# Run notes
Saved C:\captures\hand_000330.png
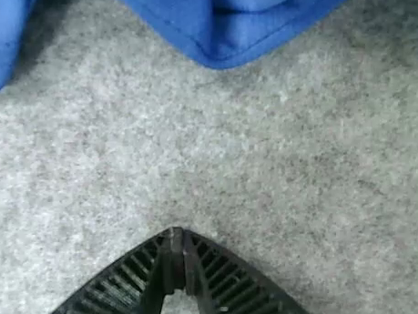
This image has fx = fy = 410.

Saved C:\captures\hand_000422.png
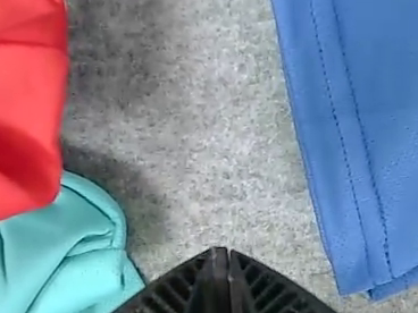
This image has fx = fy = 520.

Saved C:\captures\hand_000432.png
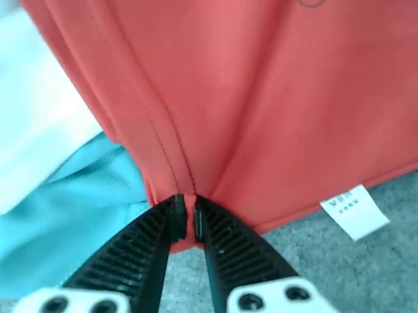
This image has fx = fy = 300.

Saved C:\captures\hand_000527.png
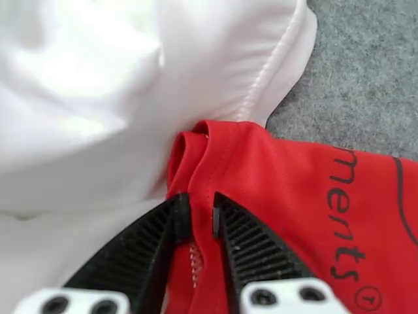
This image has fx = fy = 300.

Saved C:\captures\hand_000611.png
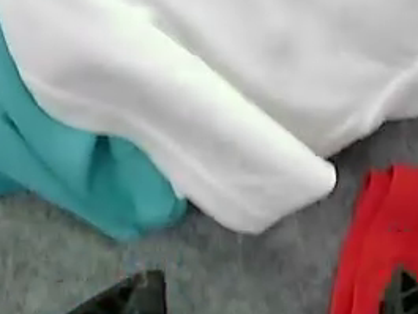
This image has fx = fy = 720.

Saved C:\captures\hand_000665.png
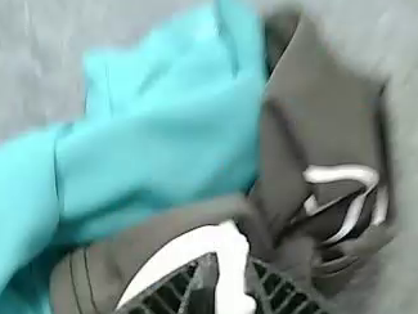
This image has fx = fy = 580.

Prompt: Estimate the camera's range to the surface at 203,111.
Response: 0.289 metres.

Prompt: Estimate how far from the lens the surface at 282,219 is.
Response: 0.284 metres.

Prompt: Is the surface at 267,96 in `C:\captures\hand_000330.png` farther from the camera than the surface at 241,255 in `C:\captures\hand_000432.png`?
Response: Yes.

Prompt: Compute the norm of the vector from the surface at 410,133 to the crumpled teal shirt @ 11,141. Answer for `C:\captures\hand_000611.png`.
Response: 0.155 metres.

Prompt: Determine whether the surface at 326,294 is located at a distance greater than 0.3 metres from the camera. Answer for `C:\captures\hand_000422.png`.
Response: No.

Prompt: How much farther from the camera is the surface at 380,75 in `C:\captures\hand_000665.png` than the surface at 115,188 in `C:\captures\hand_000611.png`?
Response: 0.114 metres.

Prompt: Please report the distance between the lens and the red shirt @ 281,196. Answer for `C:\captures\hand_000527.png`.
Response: 0.128 metres.

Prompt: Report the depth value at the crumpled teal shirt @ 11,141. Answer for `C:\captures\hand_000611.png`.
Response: 0.248 metres.

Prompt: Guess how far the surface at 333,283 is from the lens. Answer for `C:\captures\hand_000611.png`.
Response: 0.287 metres.

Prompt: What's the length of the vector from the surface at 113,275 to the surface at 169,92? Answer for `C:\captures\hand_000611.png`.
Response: 0.094 metres.

